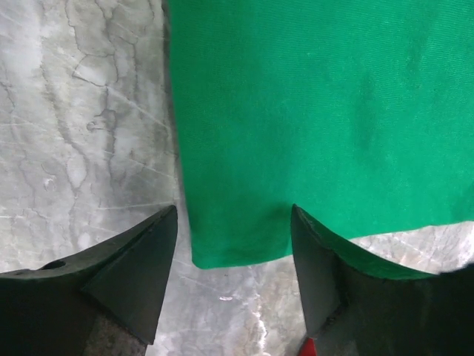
how far r the fingers from the green cloth at <331, 107>
Answer in centimetres. Roughly is fine.
7 centimetres
